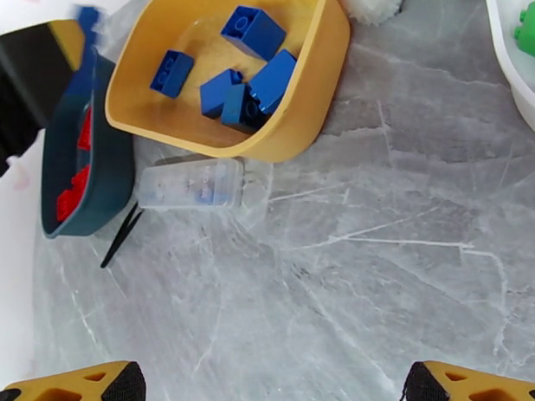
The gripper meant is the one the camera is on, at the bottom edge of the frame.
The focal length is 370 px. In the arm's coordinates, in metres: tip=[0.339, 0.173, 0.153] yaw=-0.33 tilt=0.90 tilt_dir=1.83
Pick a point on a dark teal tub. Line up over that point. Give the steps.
Dark teal tub: at (101, 171)
Where the gripper would land: (409, 326)
Error right in the image: about -0.279 m
Error up in the image: about 0.141 m
Image right, in the arm's axes = (cos(yaw), sin(yaw)) = (cos(-0.33), sin(-0.33)) = (0.946, -0.324)
Image up, in the arm's axes = (-sin(yaw), cos(yaw)) = (0.324, 0.946)
Move = error right * image right + error up * image up = -0.279 * (0.946, -0.324) + 0.141 * (0.324, 0.946) = (-0.218, 0.224) m
Goal = tip + move = (0.339, 0.173) + (-0.218, 0.224) = (0.121, 0.397) m
Distance to move = sqrt((-0.218)^2 + 0.224^2) = 0.313 m
Lined up already (within 0.02 m)? 0.313 >= 0.02, so no
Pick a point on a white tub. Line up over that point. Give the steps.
White tub: at (523, 68)
Where the gripper would land: (409, 326)
Error right in the image: about 0.100 m
Error up in the image: about 0.150 m
Image right, in the arm's axes = (cos(yaw), sin(yaw)) = (cos(-0.33), sin(-0.33)) = (0.946, -0.324)
Image up, in the arm's axes = (-sin(yaw), cos(yaw)) = (0.324, 0.946)
Move = error right * image right + error up * image up = 0.100 * (0.946, -0.324) + 0.150 * (0.324, 0.946) = (0.143, 0.109) m
Goal = tip + move = (0.339, 0.173) + (0.143, 0.109) = (0.482, 0.282) m
Distance to move = sqrt(0.143^2 + 0.109^2) = 0.180 m
Lined up already (within 0.02 m)? 0.180 >= 0.02, so no
